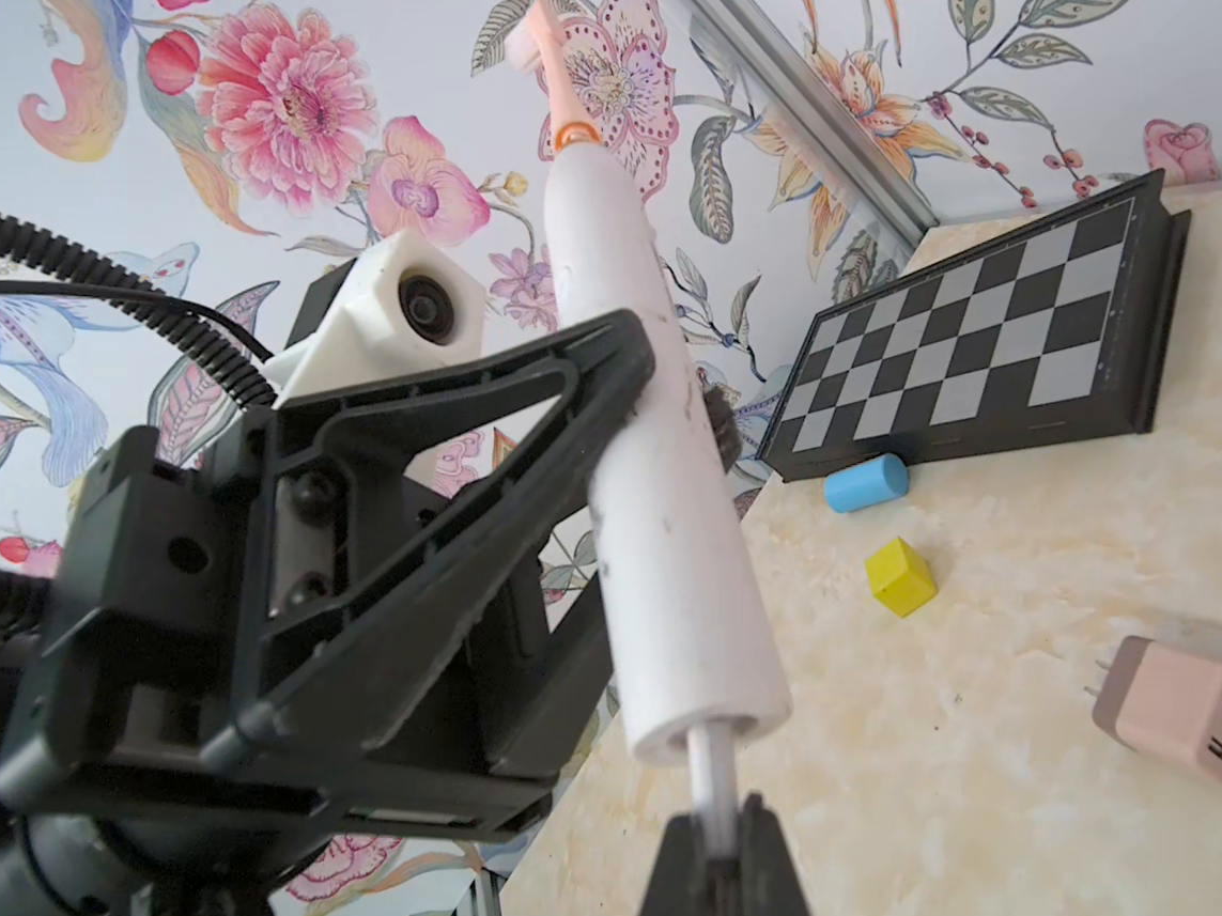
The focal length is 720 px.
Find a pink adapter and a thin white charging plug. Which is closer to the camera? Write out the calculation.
Pink adapter: pixel (1173, 711), depth ~ 28.1 cm
Thin white charging plug: pixel (708, 759), depth ~ 9.2 cm
Comparison: 9.2 < 28.1
Closer to the camera: thin white charging plug
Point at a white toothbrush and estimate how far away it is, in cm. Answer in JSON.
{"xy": [670, 524], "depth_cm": 10.7}
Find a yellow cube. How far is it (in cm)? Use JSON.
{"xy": [900, 577], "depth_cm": 43.1}
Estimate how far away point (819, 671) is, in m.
0.486
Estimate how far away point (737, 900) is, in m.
0.081
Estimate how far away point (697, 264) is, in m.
0.680
